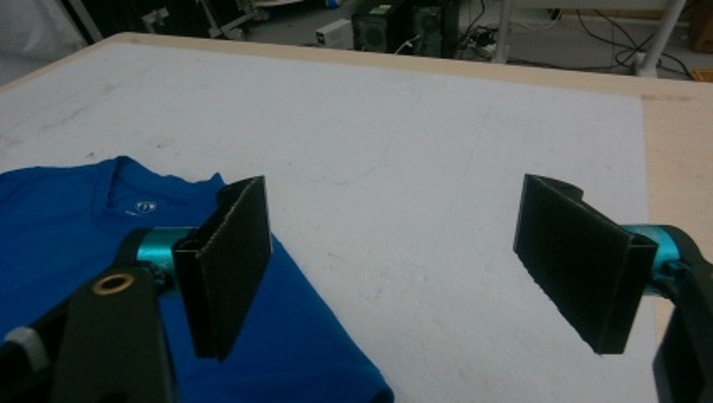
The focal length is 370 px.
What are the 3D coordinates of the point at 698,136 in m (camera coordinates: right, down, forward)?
(0.271, -0.051, 0.287)

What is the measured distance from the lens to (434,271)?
9.04 inches

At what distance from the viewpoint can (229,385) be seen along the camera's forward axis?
190 mm

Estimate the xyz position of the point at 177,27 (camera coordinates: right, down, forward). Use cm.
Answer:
(-91.7, -89.1, 186.4)

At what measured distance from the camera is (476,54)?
1.827 m

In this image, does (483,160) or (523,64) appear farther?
(523,64)

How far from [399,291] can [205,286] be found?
6.58 inches

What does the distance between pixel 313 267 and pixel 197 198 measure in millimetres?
123

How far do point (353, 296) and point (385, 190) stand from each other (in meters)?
0.095

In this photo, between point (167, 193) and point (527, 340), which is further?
point (167, 193)

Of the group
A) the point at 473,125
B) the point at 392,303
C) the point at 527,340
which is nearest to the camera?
the point at 527,340

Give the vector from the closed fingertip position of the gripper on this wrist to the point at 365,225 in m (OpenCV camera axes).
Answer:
(-0.002, 0.011, 0.152)

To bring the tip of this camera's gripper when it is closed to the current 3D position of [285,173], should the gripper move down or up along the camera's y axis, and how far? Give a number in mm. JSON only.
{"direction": "up", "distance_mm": 30}

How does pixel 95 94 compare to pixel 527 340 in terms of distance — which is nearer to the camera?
pixel 527 340

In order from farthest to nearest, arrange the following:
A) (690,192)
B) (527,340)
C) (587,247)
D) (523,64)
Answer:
(523,64), (690,192), (527,340), (587,247)

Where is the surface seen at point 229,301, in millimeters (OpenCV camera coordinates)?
(-28, 22, 80)

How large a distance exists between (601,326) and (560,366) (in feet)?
0.433

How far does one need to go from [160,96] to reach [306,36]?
77.44 inches

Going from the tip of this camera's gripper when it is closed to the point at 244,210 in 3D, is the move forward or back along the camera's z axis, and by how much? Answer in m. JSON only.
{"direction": "back", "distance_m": 0.022}

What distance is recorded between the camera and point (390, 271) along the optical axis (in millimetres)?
234

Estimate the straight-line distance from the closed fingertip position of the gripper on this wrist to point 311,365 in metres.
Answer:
0.116

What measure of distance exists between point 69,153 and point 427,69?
406mm

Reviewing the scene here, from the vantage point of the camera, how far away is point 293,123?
14.75 inches

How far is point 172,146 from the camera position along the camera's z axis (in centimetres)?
37.3

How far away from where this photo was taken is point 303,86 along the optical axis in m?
0.431

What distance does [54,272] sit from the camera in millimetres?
267

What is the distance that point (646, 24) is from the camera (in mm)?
1803
